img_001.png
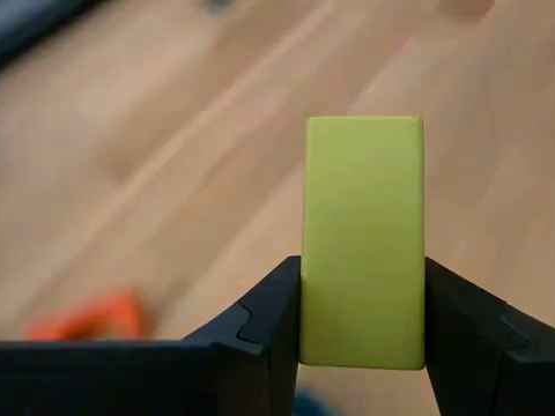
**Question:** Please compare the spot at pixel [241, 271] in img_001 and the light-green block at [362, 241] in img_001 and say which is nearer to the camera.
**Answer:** The light-green block at [362, 241] in img_001

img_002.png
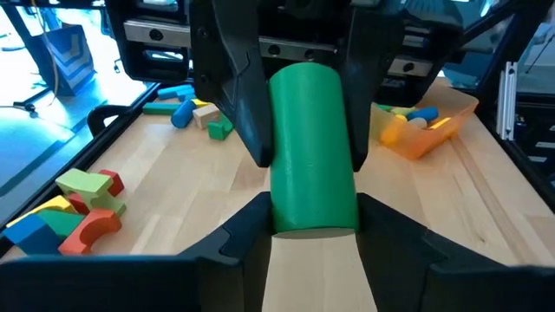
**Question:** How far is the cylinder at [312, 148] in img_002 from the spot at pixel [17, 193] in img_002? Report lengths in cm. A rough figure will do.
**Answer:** 215 cm

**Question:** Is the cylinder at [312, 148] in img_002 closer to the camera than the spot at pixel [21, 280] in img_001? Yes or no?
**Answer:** Yes

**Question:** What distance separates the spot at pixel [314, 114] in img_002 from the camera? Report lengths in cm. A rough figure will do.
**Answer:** 10 cm

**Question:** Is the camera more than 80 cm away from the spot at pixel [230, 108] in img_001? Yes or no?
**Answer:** No

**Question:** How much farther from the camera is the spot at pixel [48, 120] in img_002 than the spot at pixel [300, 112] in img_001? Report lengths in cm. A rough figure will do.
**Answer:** 184 cm

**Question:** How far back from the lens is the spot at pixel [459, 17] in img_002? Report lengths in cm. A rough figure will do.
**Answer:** 15 cm

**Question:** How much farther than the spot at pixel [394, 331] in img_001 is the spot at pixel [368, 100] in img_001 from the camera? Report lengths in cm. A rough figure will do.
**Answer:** 26 cm

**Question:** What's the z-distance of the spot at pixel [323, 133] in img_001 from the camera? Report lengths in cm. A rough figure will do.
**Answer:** 9 cm

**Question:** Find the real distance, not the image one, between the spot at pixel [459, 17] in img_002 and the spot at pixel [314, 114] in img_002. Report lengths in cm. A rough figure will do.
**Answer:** 12 cm

